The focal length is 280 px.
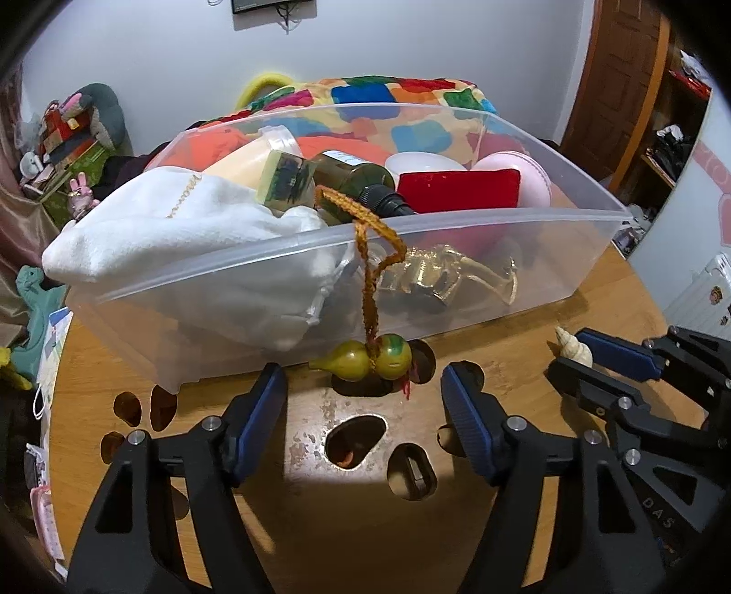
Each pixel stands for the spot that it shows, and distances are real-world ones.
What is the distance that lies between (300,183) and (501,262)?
92 mm

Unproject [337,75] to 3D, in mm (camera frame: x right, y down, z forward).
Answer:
(-155, -1196, 1179)

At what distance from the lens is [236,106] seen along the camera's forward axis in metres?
1.160

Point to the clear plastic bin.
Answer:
(457, 220)

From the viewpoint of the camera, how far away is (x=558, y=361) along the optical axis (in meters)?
0.112

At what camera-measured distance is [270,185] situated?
10.6 cm

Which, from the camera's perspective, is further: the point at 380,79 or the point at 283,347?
the point at 380,79

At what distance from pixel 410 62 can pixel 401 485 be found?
5.857ft

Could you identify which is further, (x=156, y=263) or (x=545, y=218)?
(x=545, y=218)

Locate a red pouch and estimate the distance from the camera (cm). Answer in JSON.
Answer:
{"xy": [462, 190], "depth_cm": 14.0}

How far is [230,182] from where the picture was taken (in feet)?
0.319

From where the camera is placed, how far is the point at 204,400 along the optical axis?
0.366 feet

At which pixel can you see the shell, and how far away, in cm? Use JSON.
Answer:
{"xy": [574, 350], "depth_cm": 11.5}

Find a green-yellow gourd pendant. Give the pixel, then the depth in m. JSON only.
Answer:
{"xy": [366, 361], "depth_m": 0.110}

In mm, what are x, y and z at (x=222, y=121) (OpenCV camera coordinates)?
(-424, -513, 633)

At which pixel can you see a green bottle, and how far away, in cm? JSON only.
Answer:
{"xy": [361, 178], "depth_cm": 14.4}

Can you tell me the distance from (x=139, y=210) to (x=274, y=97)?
0.855 metres

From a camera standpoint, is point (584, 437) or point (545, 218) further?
point (545, 218)

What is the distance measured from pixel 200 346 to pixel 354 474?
7.8 centimetres

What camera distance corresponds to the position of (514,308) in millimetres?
137

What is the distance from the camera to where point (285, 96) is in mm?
643

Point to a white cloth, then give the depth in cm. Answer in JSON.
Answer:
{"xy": [174, 229], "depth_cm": 6.1}

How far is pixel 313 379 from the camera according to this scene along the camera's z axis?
0.122 meters
